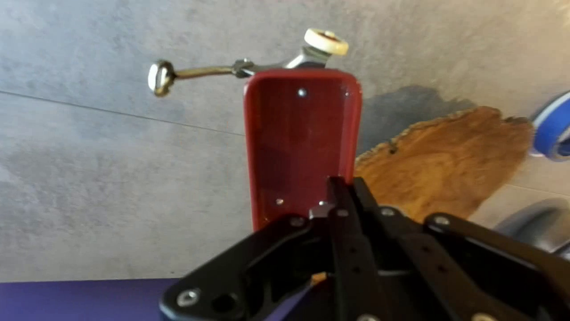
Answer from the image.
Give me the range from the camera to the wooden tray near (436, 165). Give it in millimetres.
approximately 392 millimetres

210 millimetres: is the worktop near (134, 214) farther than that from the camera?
yes

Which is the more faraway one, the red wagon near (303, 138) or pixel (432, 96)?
pixel (432, 96)

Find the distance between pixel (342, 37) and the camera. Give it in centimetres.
approximately 26.5 centimetres

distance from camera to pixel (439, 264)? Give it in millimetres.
approximately 91 millimetres

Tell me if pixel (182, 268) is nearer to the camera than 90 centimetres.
yes

